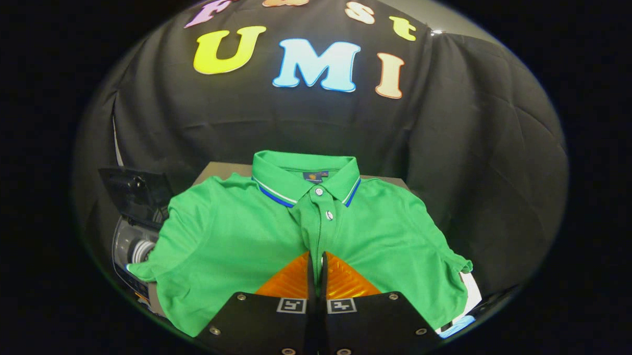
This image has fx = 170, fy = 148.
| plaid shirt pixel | plaid shirt not visible |
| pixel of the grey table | (x=221, y=170) |
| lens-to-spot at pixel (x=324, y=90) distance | 63.5 cm |
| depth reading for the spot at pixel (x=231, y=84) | 54.5 cm |
